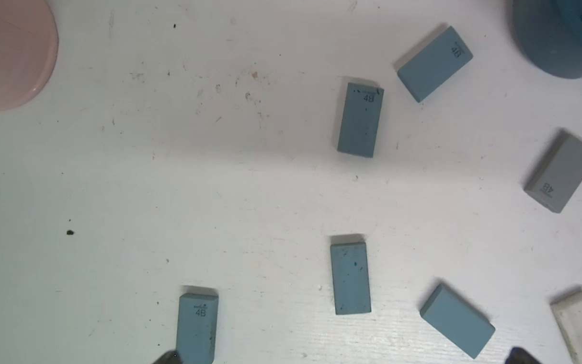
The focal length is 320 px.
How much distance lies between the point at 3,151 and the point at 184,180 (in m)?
0.134

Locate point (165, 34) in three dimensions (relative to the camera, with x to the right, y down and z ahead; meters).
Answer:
(-0.085, -0.097, 0.246)

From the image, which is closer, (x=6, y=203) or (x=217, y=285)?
(x=217, y=285)

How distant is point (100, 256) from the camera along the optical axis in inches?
10.20

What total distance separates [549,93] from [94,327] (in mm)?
358

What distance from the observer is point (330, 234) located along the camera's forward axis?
0.740ft

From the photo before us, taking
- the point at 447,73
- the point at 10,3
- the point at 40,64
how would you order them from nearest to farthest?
the point at 447,73 → the point at 10,3 → the point at 40,64

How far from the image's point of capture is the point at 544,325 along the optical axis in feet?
0.643

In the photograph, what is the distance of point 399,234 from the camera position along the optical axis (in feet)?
0.707

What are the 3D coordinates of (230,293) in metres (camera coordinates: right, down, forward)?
(-0.041, 0.074, 0.241)

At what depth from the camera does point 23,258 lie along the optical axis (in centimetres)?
27.1

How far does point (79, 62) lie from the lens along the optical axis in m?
0.259

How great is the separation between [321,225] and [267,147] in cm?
6.4

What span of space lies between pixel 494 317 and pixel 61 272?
1.020ft

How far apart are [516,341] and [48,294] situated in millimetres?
336

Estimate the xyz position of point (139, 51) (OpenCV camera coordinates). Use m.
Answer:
(-0.103, -0.086, 0.250)

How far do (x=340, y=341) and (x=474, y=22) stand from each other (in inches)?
8.96

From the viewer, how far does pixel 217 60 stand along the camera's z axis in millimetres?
239

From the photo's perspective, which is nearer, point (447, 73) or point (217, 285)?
point (447, 73)

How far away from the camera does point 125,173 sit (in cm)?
25.4

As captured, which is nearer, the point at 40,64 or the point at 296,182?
the point at 296,182

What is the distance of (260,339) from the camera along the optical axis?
23.7 cm

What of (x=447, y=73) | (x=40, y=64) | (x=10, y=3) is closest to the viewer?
(x=447, y=73)
